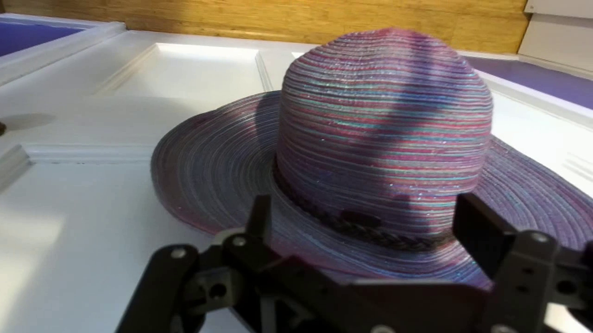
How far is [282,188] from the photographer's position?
0.910 ft

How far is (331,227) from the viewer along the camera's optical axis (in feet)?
0.780

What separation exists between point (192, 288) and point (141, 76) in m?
0.692

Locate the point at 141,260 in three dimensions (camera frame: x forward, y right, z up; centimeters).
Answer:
(24.3, -11.3, -6.6)

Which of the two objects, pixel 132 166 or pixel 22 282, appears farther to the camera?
pixel 132 166

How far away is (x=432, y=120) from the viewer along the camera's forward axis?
0.205m

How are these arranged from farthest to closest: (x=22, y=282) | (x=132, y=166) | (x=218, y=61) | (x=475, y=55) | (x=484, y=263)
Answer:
(x=475, y=55)
(x=218, y=61)
(x=132, y=166)
(x=22, y=282)
(x=484, y=263)

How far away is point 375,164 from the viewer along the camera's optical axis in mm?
214

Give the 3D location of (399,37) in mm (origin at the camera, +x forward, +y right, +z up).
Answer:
(233, 69, 90)

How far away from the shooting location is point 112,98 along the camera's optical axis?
19.80 inches

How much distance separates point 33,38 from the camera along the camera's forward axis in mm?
841

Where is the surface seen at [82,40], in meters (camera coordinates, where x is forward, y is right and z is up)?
(0.813, -0.516, 0.304)

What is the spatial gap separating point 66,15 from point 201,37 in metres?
0.418

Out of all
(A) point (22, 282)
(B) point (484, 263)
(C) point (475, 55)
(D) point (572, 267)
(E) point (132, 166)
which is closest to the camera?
(D) point (572, 267)

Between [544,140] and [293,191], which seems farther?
[544,140]

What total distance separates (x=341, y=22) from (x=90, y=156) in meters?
1.127

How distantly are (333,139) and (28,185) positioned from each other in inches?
11.37

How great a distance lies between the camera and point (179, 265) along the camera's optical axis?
101mm

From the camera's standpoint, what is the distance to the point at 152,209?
29.7cm

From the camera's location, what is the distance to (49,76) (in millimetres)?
580

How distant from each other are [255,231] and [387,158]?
0.115 m

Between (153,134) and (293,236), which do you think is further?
(153,134)
